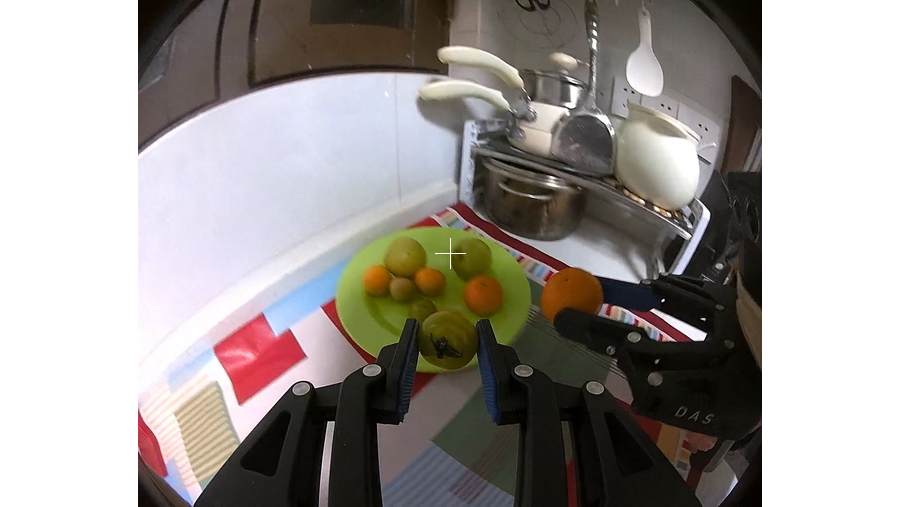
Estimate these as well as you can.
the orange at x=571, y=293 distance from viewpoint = 12.7 cm
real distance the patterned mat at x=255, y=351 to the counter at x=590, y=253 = 50.5 cm
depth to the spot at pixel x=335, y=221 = 28.3 cm
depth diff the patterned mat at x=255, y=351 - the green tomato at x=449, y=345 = 8.5 cm
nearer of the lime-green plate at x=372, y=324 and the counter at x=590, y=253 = the lime-green plate
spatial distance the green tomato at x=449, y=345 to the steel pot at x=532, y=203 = 29.5 cm
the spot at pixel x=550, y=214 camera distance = 34.4 cm
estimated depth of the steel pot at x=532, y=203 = 33.8 cm
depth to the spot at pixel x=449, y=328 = 10.9 cm
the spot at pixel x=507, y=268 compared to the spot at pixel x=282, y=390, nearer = the spot at pixel x=282, y=390
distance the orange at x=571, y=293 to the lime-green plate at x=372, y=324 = 18.7 cm
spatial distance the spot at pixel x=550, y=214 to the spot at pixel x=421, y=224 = 20.4 cm
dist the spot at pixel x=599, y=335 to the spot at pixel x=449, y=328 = 7.6 cm
